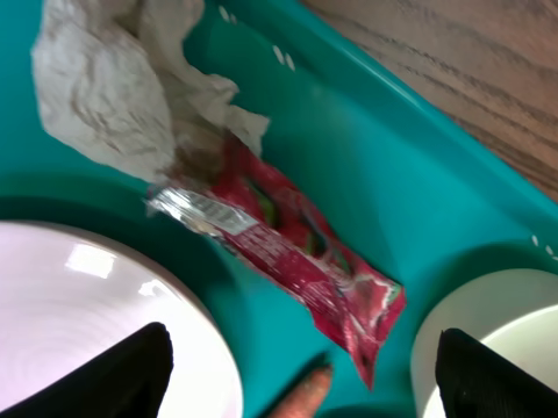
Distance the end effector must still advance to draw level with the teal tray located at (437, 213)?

3.5 in

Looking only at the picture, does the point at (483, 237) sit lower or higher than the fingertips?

Higher

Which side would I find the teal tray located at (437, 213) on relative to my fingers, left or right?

Right

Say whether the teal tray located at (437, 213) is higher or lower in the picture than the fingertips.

Higher

